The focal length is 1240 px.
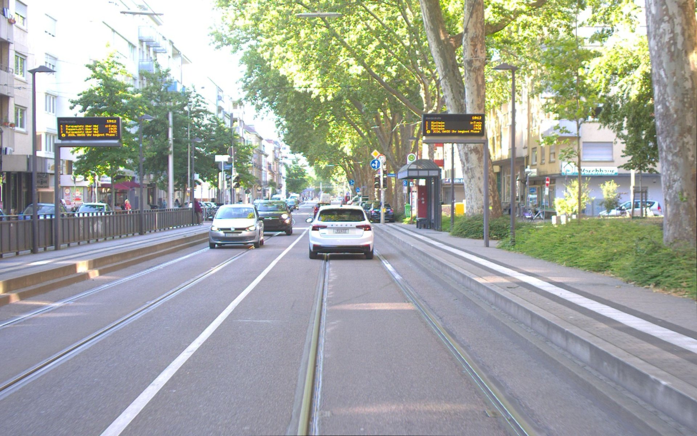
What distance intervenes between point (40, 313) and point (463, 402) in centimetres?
915

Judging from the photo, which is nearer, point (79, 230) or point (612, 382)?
point (612, 382)

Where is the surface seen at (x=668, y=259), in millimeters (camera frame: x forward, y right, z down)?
(17548, 4553, 647)

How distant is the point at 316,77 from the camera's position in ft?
235

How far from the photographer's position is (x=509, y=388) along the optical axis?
10326mm

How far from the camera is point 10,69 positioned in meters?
60.0

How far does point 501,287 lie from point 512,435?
902 centimetres

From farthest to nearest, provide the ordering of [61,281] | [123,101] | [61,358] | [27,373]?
[123,101] > [61,281] > [61,358] > [27,373]

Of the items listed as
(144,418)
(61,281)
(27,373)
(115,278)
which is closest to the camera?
(144,418)

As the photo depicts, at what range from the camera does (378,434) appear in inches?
325

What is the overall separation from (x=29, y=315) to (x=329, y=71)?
52.4 meters

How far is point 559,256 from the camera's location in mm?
25232

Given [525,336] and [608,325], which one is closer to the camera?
[608,325]

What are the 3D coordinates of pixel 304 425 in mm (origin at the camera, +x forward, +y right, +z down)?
(8494, -283, 1435)

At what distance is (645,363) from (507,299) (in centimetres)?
675

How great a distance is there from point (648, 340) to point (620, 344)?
44cm

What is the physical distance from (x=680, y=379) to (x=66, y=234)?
26.4 meters

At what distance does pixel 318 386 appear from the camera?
10.5 metres

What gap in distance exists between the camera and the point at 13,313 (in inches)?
669

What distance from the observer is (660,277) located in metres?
17.4

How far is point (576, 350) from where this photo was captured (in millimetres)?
11246

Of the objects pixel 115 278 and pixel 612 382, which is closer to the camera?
pixel 612 382

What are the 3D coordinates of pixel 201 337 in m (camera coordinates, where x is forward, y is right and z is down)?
(13.81, -1.61, 1.36)
